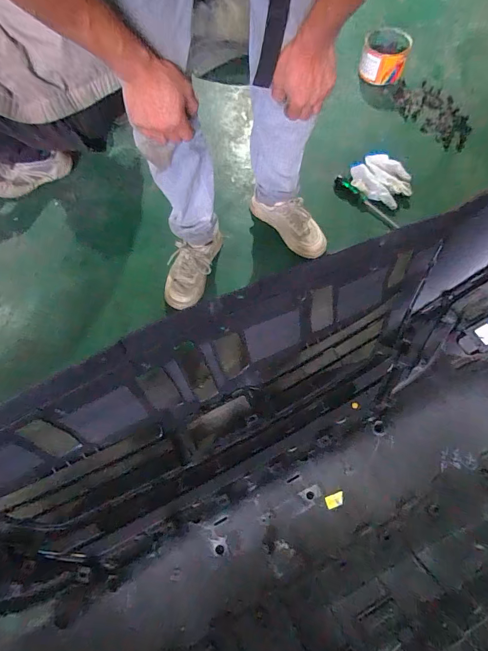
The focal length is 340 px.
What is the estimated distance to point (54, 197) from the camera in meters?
1.061

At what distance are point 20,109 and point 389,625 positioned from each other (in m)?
1.285

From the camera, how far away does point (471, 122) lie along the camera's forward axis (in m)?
1.184

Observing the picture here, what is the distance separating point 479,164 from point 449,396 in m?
0.833

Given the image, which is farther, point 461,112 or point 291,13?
point 461,112

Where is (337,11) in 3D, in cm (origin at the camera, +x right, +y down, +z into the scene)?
(12.9, -43.5, 46.7)

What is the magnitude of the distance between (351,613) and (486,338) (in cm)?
61.8

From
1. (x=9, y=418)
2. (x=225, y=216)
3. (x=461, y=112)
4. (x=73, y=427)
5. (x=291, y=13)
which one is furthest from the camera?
(x=461, y=112)

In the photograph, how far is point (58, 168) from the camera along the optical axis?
40.97 inches

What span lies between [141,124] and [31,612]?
2.929 ft

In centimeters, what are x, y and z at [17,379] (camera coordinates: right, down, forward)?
(-57.5, 13.7, 86.4)

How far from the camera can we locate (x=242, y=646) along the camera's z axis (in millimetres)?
653

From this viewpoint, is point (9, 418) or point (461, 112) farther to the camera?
point (461, 112)

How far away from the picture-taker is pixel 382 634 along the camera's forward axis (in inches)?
24.33

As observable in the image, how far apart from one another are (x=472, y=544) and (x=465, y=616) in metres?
0.130

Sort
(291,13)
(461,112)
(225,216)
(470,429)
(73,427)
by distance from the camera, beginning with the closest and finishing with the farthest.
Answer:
(291,13) < (73,427) < (470,429) < (225,216) < (461,112)

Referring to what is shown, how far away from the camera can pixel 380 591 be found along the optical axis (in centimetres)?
67.3

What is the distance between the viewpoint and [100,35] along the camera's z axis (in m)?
0.423

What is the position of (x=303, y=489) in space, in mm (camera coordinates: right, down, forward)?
(132, 362, 755)

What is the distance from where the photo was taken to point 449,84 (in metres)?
1.261

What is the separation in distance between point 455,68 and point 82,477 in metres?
1.860

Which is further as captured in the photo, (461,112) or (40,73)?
(461,112)

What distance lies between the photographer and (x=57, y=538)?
2.306 ft
